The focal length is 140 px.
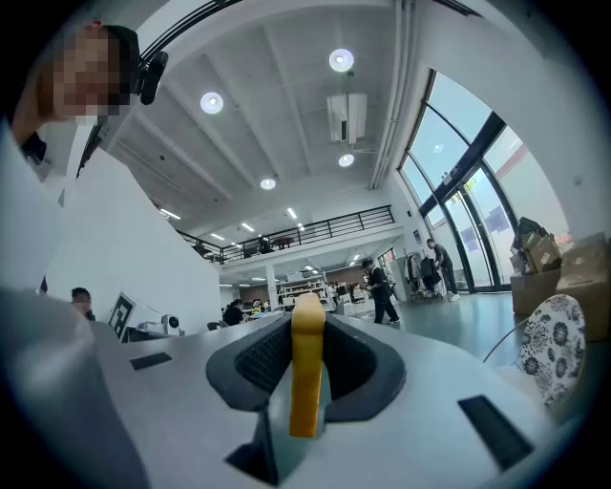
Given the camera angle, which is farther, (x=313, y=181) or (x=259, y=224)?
(x=259, y=224)

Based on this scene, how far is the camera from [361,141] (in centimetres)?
441.5

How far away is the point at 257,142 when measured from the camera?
4.30 metres

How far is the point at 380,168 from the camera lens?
4.59 metres

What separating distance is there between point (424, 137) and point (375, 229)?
3273 millimetres

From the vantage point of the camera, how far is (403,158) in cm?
379.1

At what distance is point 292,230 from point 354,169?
12.661ft

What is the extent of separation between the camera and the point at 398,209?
4.71 meters

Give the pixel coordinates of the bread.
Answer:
(306,372)

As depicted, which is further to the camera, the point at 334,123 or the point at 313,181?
the point at 313,181

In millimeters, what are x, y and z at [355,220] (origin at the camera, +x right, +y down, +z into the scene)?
(1892, -866, 5410)

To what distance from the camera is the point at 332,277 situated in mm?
7811

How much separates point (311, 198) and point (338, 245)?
2394 mm

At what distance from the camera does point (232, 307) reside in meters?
2.31

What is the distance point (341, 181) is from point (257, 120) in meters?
3.99

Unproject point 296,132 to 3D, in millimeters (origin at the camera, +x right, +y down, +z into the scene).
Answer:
(-364, -3755, 4198)

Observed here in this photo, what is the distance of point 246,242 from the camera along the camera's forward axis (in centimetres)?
583.2

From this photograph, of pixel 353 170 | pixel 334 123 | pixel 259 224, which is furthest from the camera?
pixel 259 224
